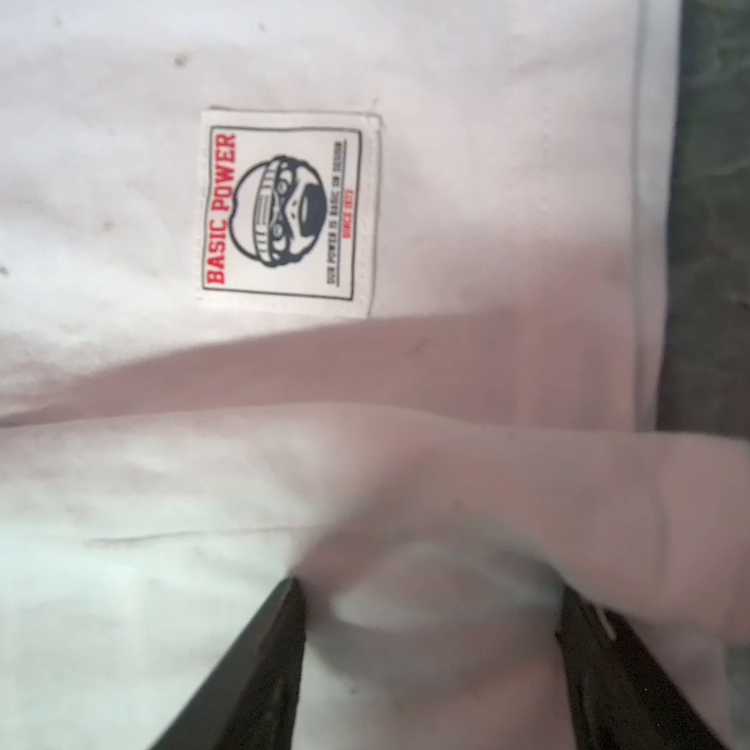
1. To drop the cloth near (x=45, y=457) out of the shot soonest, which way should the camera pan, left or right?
Right.
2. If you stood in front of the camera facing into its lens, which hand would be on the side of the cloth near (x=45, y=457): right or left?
Right.
